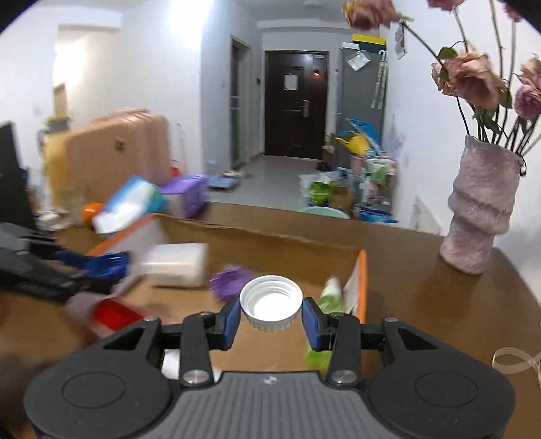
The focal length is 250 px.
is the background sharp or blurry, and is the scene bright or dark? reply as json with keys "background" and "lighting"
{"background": "blurry", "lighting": "bright"}
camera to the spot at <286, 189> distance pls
~3.09 m
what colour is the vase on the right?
pinkish grey
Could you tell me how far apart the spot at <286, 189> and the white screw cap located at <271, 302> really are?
~3.03 m
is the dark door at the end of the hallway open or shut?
shut
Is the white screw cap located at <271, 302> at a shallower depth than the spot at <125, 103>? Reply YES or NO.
YES
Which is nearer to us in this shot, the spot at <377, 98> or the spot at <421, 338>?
The spot at <421, 338>
